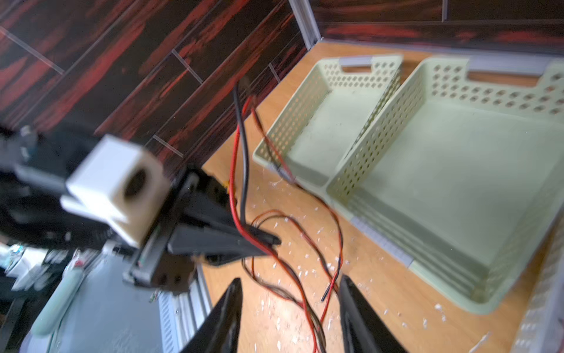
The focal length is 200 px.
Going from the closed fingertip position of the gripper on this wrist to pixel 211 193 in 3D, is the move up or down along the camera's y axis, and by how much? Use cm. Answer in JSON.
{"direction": "up", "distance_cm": 3.2}

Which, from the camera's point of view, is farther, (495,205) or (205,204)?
(495,205)

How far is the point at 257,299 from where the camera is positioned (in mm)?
365

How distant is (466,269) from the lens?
0.808ft

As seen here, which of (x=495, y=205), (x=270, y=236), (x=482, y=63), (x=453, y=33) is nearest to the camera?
(x=270, y=236)

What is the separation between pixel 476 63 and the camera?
29.0 centimetres

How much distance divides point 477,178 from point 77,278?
1.14m

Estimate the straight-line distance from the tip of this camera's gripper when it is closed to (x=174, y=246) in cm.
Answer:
9.7

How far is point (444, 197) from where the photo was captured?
0.29m

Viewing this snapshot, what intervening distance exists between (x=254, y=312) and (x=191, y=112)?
1.968ft

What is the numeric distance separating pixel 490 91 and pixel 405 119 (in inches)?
4.53

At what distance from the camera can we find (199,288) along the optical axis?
43.9cm

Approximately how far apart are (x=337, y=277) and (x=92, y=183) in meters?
0.32

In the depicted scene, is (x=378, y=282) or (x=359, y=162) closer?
(x=378, y=282)

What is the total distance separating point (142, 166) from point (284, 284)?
0.32 metres

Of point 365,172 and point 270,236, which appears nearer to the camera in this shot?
point 270,236

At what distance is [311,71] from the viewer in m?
0.49

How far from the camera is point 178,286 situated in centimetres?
16.6

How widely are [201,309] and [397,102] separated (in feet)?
1.75

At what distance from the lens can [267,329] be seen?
33.0 centimetres

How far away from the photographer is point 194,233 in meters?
0.15

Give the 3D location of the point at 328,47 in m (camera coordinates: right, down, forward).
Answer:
(0.137, -0.399, 0.666)

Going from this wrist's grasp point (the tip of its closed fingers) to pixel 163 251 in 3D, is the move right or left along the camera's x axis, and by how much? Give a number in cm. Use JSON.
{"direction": "left", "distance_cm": 9.2}

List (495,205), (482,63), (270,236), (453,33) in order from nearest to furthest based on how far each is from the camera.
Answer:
1. (270,236)
2. (495,205)
3. (482,63)
4. (453,33)

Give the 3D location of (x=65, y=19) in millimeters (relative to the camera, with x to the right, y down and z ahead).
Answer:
(-504, -326, 445)

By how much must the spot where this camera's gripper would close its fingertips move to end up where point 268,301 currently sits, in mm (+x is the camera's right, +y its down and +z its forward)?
(-34, 163, 258)

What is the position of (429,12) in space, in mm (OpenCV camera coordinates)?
(301, -323, 421)
